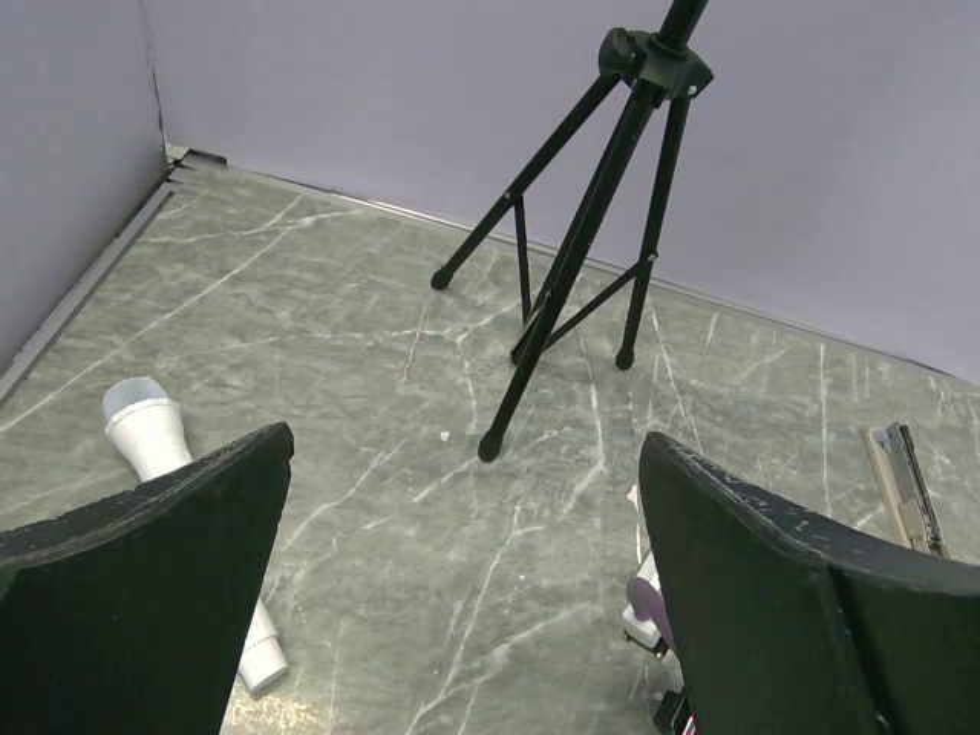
distance left right from fingers to the black tripod stand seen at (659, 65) in centimetres?
right by 10.4
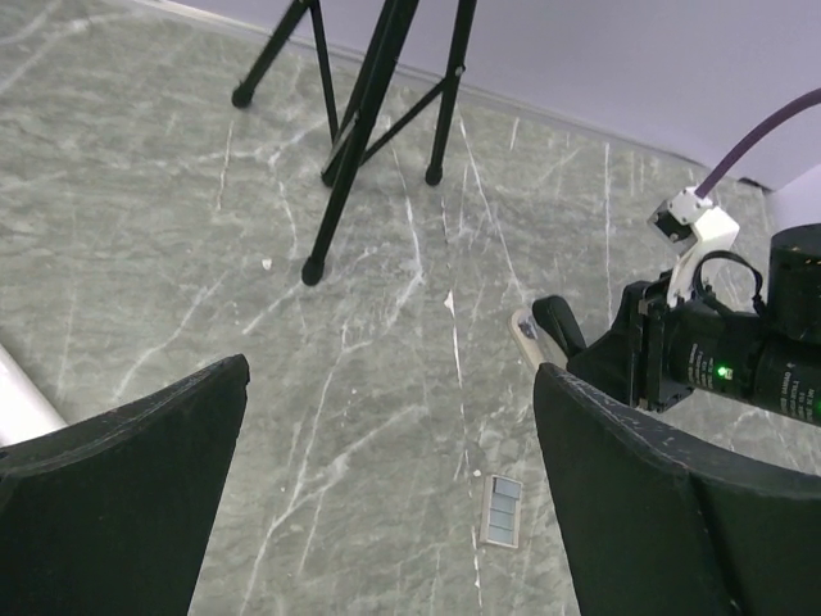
distance left right from fingers to the white cylinder seen at (27, 413) in centimetres?
left by 23.1
